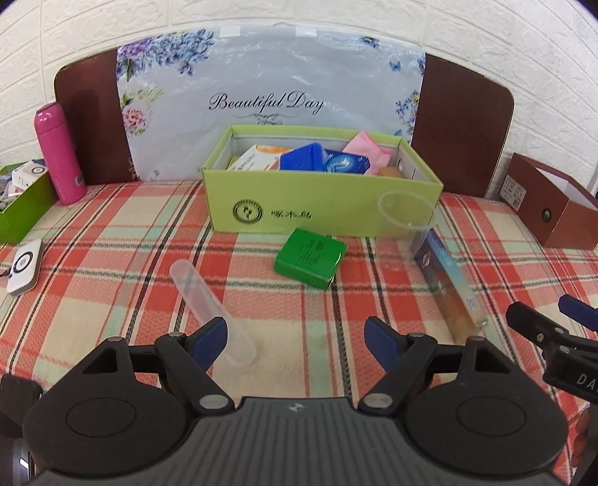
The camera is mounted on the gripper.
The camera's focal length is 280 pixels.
The z-distance from the camera to the spot at (499, 234) is 0.377 meters.
The depth of the spot at (319, 285) is 0.281 meters.
The spot at (437, 327) is at a depth of 0.257 meters.
The vector from the spot at (437, 327) to the spot at (499, 234) has a length of 0.254 meters.
Between the spot at (133, 220) and the spot at (402, 268), the distance is 0.367 meters.
Measured in 3D, the distance from the spot at (319, 285) to the spot at (313, 253) is 0.036 meters.
The spot at (313, 253) has a depth from the camera of 0.296 meters.
Ranking the spot at (482, 305) and the spot at (133, 220) by depth, the farther comes out as the spot at (133, 220).
